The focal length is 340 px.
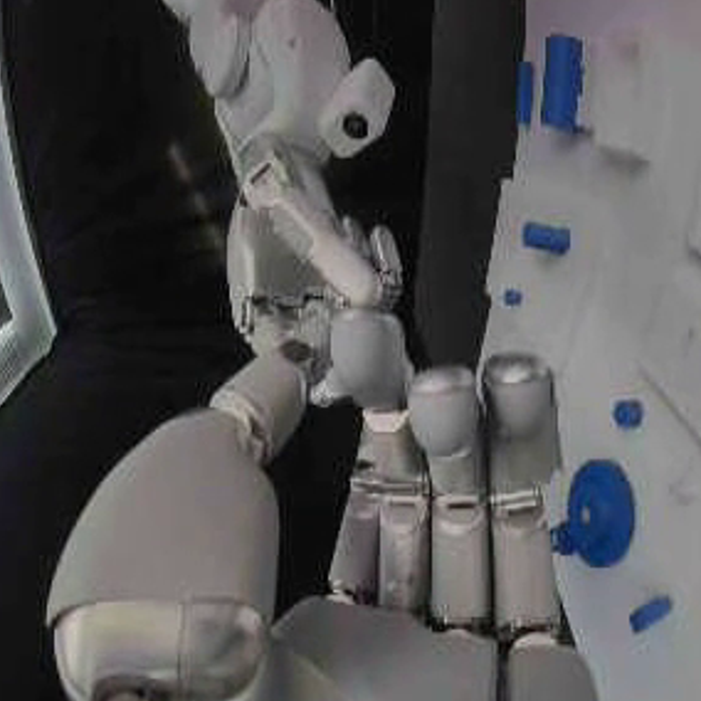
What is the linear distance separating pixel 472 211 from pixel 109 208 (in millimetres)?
1138

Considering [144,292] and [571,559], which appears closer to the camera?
[571,559]

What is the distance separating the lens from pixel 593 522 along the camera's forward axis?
0.174m

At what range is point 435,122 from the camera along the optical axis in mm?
585

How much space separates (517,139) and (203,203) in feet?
2.921

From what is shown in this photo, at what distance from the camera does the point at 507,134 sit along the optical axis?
332 mm

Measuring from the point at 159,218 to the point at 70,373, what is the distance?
2.310ft

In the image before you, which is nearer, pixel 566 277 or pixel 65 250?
pixel 566 277

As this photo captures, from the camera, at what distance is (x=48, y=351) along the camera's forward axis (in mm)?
1190

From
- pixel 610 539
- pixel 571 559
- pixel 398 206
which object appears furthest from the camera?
pixel 398 206

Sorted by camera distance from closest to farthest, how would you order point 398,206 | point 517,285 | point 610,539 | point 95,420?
point 610,539 < point 517,285 < point 398,206 < point 95,420

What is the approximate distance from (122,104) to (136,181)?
0.205 meters

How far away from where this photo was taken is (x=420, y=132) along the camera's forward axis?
0.639m

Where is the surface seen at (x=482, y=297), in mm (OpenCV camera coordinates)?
(176, -60, 432)

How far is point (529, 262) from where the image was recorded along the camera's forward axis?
0.286 meters

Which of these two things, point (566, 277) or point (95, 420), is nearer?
point (566, 277)

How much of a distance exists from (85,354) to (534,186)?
1.612 metres

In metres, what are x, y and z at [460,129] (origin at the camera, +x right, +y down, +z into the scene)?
(0.170, -0.273, 0.467)

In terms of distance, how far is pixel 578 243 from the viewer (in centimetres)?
22.0

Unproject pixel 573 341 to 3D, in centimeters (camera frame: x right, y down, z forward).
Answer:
(17.5, -1.0, 23.2)

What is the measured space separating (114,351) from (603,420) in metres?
1.541

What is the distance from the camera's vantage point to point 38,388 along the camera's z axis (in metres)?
1.013

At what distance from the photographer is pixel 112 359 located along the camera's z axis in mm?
1166
